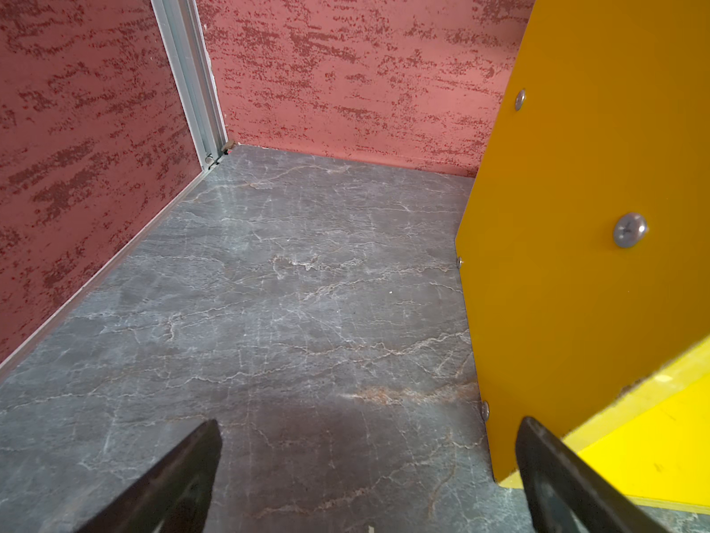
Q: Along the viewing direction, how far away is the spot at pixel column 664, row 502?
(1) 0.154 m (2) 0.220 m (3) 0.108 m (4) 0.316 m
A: 1
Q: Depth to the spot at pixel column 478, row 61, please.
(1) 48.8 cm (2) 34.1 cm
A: 2
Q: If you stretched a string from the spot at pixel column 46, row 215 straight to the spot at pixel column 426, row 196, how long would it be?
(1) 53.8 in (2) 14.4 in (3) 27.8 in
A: 2
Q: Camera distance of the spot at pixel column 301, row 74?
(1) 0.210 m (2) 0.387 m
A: 2
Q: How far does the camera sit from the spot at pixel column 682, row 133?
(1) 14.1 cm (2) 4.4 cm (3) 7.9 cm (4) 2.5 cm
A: 3
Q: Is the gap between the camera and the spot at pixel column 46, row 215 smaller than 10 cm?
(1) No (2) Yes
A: 1
